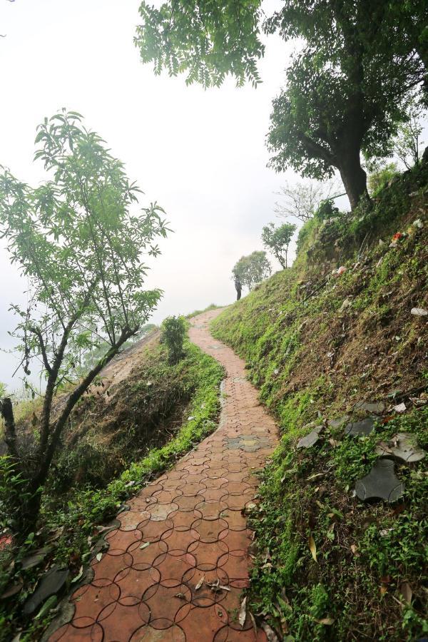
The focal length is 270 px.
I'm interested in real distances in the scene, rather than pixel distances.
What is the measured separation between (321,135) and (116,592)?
38.1 ft

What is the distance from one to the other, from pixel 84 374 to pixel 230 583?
3269 millimetres

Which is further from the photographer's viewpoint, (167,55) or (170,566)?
(167,55)

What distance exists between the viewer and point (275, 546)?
8.84ft

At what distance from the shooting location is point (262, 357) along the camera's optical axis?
9219mm

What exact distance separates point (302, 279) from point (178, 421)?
263 inches

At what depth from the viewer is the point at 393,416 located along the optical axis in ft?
9.71

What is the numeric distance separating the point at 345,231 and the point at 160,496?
843 cm

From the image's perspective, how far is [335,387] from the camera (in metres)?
4.40

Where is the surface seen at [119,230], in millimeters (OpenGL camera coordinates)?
(-1379, 1316, -4008)

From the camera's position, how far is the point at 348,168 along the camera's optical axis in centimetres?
905

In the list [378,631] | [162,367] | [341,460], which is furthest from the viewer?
[162,367]

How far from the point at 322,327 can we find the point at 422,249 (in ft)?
7.97

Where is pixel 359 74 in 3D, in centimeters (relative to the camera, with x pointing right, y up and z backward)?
(400, 675, -753)

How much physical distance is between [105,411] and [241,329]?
736 centimetres

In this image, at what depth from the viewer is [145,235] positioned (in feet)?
13.5

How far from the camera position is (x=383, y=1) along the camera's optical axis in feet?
17.8

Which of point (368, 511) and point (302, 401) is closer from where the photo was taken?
point (368, 511)

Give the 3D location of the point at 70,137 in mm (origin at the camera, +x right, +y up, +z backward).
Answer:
(-1699, 2182, -3264)

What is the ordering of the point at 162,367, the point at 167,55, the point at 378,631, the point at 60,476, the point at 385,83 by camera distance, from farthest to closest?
the point at 162,367 → the point at 385,83 → the point at 60,476 → the point at 167,55 → the point at 378,631

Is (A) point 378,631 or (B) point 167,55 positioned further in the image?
(B) point 167,55

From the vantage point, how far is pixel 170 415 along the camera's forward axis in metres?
8.06

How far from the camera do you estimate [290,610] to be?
2.06 meters
